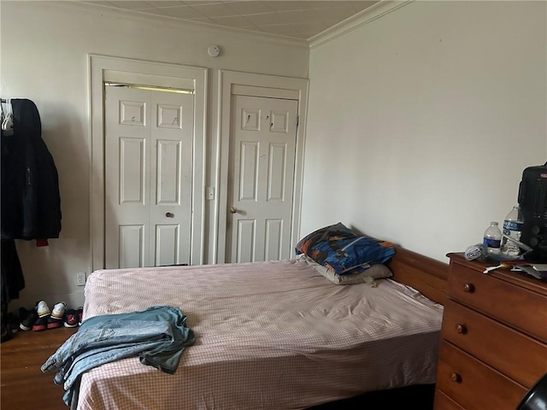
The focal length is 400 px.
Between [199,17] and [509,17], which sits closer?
[509,17]

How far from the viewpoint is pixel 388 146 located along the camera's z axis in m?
2.80

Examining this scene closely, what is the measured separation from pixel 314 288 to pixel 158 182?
178 centimetres

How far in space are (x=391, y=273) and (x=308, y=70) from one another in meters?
2.19

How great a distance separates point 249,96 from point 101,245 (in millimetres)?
1864

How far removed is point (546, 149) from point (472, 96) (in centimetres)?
52

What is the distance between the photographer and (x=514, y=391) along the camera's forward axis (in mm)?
1337

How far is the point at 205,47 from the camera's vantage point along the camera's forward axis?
3.54 meters

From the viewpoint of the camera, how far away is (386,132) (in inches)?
111

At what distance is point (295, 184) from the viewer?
13.2ft

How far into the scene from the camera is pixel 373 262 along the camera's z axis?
8.64ft

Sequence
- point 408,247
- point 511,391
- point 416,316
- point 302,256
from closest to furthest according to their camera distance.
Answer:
point 511,391
point 416,316
point 408,247
point 302,256

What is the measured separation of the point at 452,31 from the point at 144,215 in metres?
2.70

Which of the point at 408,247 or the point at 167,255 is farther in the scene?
the point at 167,255

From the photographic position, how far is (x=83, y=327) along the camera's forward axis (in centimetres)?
180

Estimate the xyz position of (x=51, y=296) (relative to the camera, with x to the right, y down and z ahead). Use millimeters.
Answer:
(-1829, 757, 3330)

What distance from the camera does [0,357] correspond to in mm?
2654

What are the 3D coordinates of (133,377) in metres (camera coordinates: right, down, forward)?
(-0.52, 0.64, 1.50)

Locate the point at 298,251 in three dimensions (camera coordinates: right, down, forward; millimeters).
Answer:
(199, 367, 3186)

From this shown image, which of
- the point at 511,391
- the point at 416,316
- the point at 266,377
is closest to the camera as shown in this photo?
the point at 511,391

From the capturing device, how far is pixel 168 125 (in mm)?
3512

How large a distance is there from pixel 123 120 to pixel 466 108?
2.60m

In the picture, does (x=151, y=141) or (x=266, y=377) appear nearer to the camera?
(x=266, y=377)
